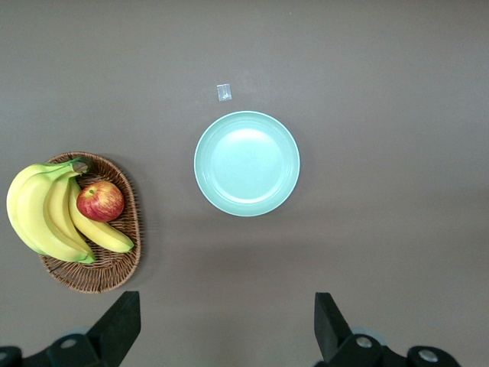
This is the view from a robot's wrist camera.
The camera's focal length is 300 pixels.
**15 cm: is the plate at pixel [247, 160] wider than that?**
Yes

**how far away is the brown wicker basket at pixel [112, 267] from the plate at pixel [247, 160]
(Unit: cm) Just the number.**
34.7

